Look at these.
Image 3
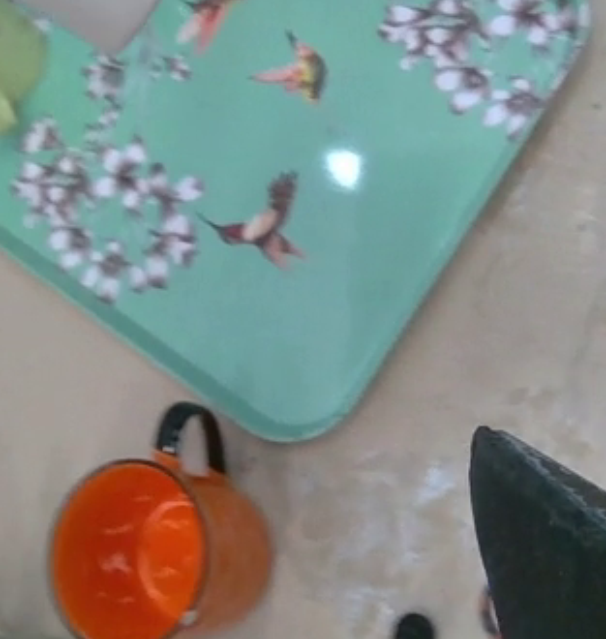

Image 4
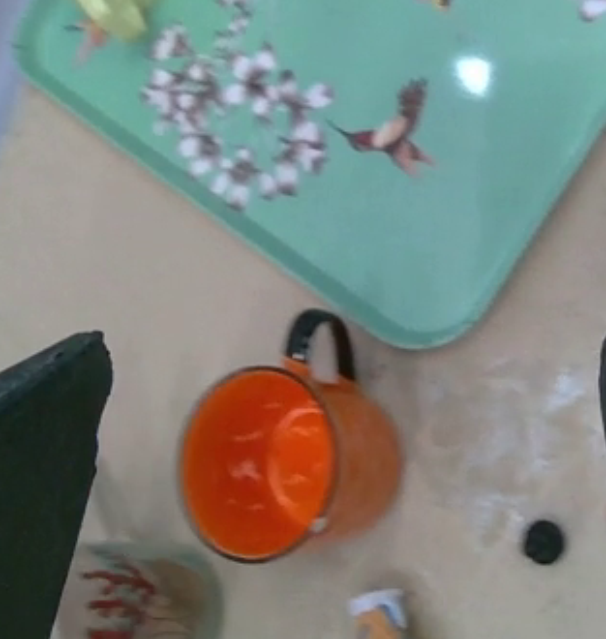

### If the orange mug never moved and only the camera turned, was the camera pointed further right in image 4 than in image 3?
no

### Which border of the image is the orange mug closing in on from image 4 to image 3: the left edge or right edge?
left edge

